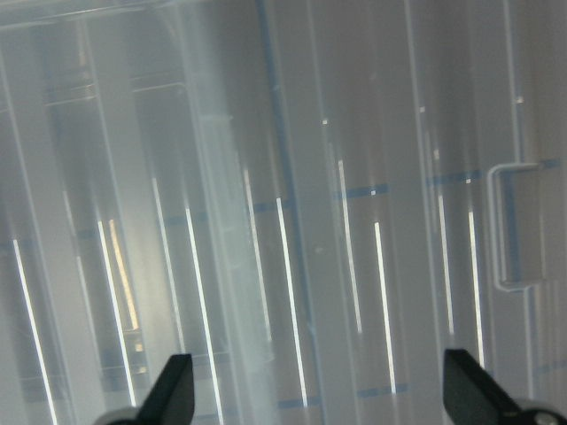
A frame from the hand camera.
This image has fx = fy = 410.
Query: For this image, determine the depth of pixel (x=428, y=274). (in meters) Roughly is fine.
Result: About 0.47m.
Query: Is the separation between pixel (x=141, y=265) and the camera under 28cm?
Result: No.
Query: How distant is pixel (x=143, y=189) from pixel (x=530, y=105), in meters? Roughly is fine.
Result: About 0.43m.
